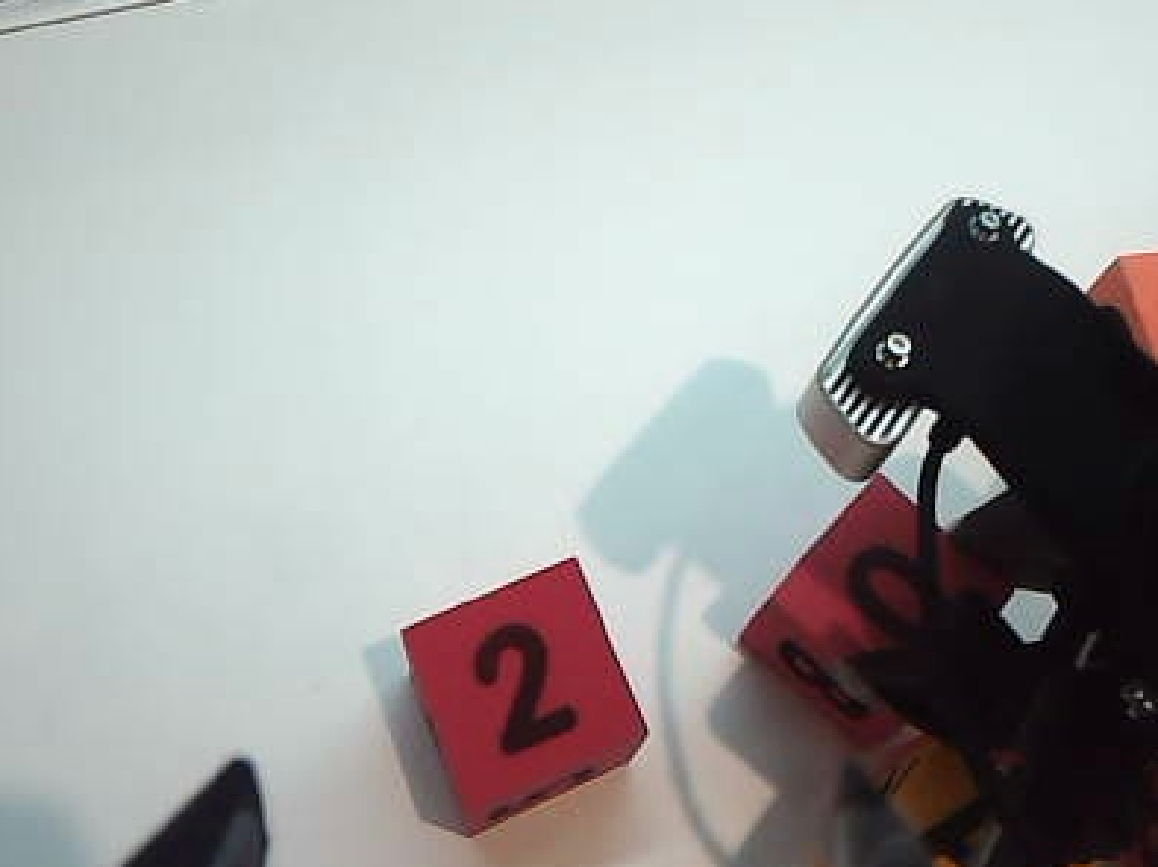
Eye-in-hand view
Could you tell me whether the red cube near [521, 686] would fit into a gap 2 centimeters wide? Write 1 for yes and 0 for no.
0
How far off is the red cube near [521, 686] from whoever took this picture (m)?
0.348 meters.
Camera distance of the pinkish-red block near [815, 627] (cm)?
36.9 centimeters.
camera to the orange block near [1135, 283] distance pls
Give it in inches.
17.1 inches.
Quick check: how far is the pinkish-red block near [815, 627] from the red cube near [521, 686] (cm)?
8.2 centimeters.
